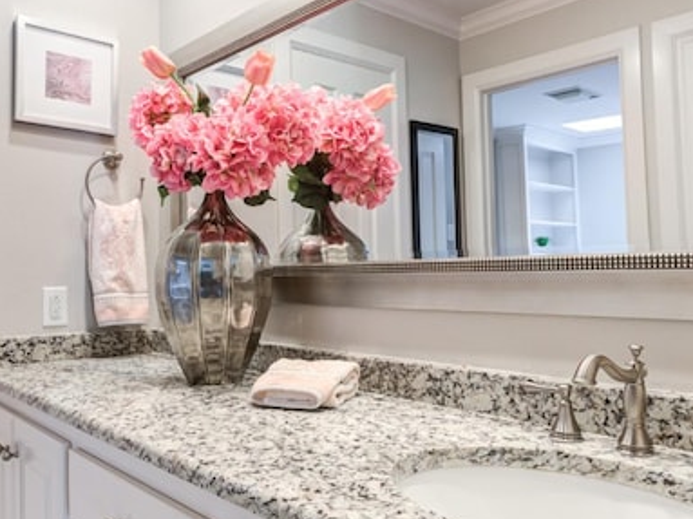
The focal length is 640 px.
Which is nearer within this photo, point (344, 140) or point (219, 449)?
point (219, 449)

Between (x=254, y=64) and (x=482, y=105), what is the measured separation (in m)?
0.46

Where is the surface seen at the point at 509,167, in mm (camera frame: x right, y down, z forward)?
(272, -154, 1091)

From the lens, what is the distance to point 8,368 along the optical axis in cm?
162

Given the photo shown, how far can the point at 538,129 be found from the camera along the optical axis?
3.44 feet

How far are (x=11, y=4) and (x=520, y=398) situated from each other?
1652 millimetres

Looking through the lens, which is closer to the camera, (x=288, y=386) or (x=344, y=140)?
(x=288, y=386)

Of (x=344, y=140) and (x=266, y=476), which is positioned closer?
(x=266, y=476)

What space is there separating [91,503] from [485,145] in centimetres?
90

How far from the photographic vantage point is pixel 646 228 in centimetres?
92

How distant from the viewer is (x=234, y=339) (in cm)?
135

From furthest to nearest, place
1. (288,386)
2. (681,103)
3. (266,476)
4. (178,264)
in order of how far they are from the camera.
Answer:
(178,264) > (288,386) > (681,103) > (266,476)

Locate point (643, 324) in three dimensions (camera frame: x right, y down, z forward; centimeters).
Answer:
(42, 9, 93)

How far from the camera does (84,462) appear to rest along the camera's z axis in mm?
1053

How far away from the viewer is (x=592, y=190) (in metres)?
0.98

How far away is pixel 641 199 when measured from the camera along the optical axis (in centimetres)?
93

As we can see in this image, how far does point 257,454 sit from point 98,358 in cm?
114

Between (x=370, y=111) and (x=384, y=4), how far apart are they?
0.22 metres

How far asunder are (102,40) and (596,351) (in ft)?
5.30

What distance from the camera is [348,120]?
4.34ft

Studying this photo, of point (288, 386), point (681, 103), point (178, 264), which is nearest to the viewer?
point (681, 103)

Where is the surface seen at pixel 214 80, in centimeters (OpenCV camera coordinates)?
(-37, -50, 180)

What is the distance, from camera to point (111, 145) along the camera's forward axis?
74.6 inches
